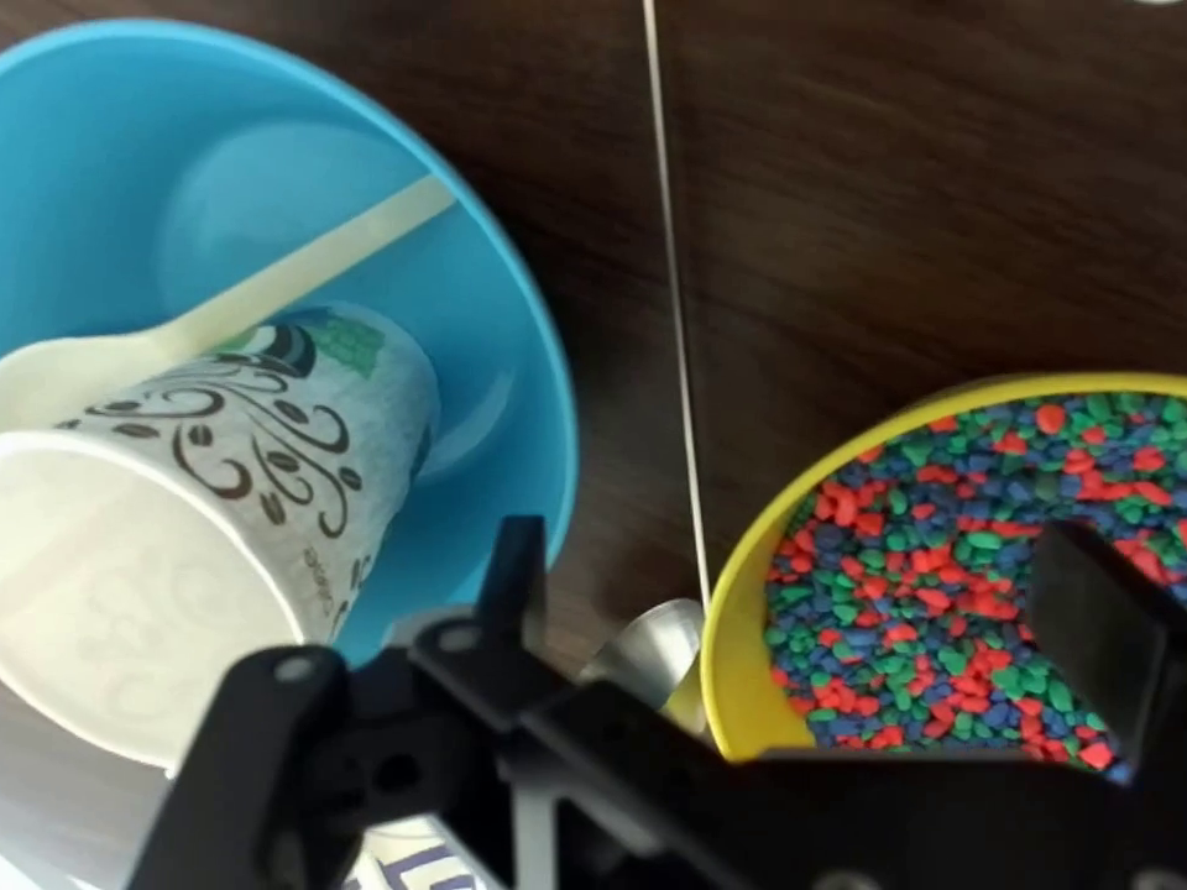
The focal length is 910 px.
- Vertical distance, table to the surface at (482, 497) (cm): 2.3
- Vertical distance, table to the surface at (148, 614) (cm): 11.4
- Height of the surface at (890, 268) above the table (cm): 0.0
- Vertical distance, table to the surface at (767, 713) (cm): 5.1
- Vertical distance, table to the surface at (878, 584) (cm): 4.7
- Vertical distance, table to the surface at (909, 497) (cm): 4.0
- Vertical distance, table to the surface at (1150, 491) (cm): 3.1
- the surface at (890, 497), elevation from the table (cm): 4.1
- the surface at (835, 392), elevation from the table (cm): 0.0
